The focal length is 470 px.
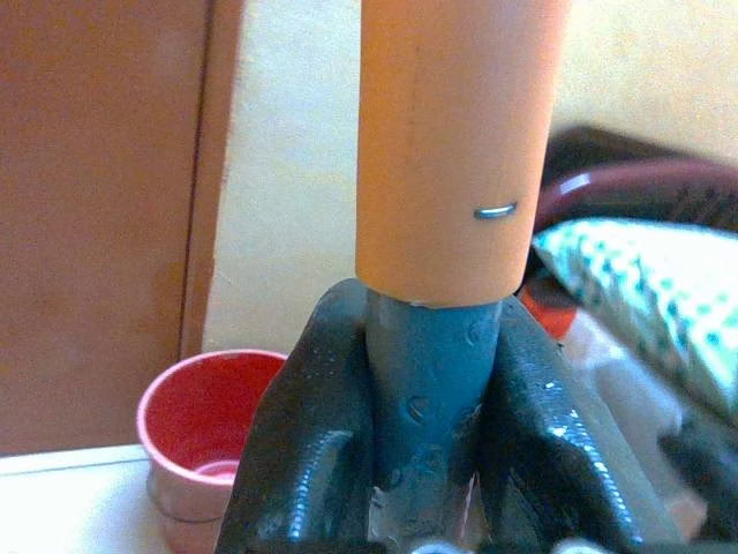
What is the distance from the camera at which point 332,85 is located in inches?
25.52

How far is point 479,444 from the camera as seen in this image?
7.2 cm

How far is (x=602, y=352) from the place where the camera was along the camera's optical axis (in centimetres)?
64.6

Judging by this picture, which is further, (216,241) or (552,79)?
(216,241)

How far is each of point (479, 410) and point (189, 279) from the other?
0.742 metres

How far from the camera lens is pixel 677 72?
33.22 inches

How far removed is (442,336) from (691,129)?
1122 millimetres

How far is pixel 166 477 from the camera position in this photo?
604 millimetres

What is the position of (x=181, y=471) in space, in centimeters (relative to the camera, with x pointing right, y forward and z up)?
(-24.5, 59.0, -24.6)

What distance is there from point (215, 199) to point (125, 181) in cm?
11.8

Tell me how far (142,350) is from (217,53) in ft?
1.606

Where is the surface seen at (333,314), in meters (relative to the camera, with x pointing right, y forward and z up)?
(-0.006, 0.074, -0.006)

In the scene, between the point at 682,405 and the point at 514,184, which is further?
the point at 682,405

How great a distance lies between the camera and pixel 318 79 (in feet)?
2.088

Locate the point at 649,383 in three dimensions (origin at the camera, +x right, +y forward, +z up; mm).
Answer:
(347, 587, -134)

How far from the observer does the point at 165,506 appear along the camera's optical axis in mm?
643

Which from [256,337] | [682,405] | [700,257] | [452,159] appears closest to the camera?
[452,159]

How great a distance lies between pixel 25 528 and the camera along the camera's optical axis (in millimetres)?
740

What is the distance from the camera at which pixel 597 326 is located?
65.2 centimetres

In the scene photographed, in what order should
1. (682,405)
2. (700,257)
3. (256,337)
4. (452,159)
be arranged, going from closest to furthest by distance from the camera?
(452,159) < (682,405) < (700,257) < (256,337)

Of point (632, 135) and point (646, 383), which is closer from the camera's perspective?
point (646, 383)

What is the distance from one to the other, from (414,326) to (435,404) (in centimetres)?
1.3

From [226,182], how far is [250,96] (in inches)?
5.07
